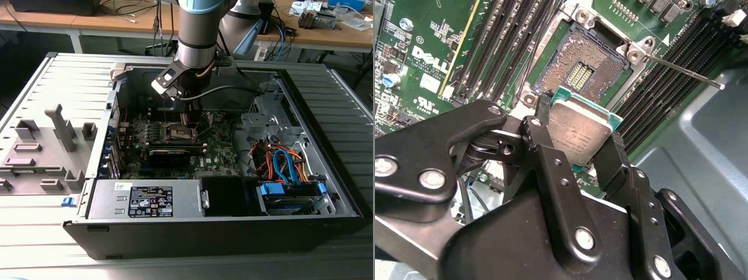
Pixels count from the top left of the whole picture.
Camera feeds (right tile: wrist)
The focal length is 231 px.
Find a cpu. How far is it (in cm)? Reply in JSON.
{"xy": [580, 135], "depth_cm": 14.2}
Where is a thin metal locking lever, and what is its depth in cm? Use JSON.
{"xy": [684, 71], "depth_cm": 12.6}
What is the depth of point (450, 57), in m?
0.167
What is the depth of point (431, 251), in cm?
5.6
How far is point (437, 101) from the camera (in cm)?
18.5
